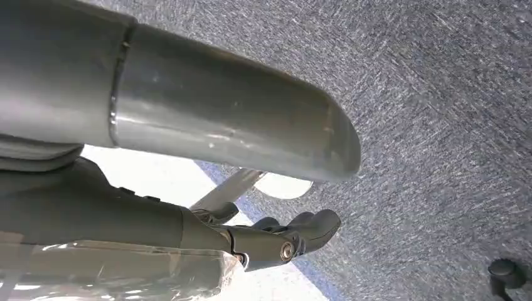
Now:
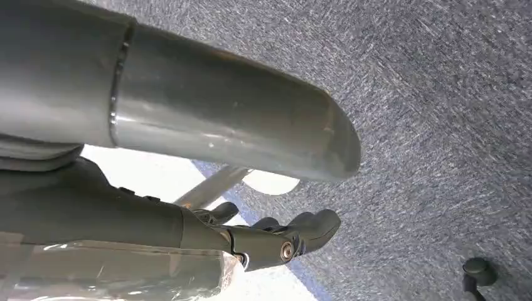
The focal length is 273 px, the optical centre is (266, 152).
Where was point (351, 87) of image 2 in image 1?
[364, 86]
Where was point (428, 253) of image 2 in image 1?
[450, 254]
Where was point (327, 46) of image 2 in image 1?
[337, 46]
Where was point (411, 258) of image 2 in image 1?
[431, 260]
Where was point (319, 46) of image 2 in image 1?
[329, 46]
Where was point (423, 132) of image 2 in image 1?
[441, 129]
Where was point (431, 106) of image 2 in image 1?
[450, 102]
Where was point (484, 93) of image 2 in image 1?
[507, 87]
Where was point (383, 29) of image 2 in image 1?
[396, 25]
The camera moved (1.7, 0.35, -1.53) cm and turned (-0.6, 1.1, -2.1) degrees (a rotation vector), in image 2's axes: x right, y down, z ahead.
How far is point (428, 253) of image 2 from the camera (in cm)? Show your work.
Match in image 1: (450, 254)
Lens distortion: small
With the camera's turn undone = (450, 254) rotated by (0.6, -1.1, 2.1) degrees = (438, 256)
Parallax in x = 438 − 428 = 10 px
Pixels from centre = 438 − 266 = 172 px
Depth = (focal length × move right − pixels from centre × move ahead) ÷ parallax = (273 × 1.7 − 172 × (-1.53)) ÷ 10 = (464.1 − (-263.16)) ÷ 10 = 727.26 ÷ 10 = 72.7 cm
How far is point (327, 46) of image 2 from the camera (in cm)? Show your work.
Match in image 1: (337, 46)
Lens distortion: small
With the camera's turn undone = (337, 46) rotated by (0.6, -1.1, 2.1) degrees = (336, 46)
Parallax in x = 336 − 327 = 9 px, too small to triangulate
Estimated depth ≈ 63.0 cm
